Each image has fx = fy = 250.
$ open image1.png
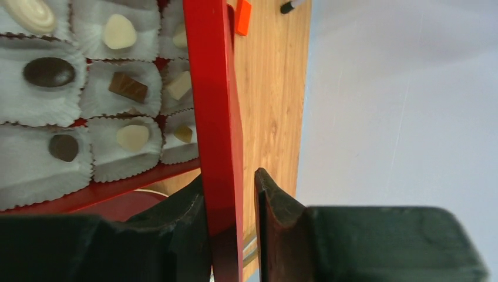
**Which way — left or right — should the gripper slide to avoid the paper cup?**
right

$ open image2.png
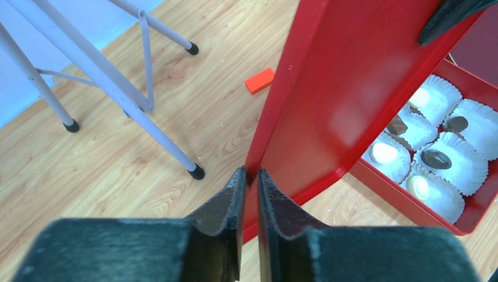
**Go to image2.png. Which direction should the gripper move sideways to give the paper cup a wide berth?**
left

